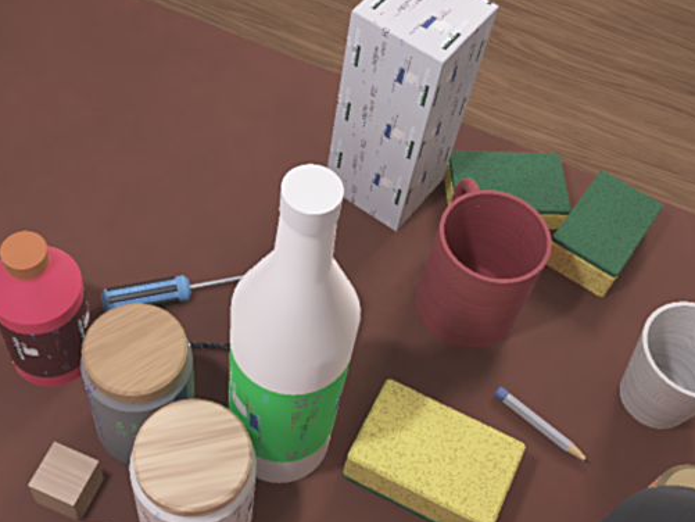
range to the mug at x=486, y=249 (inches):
31.0
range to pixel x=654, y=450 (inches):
29.1
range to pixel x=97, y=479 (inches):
26.0
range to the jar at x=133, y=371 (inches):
23.2
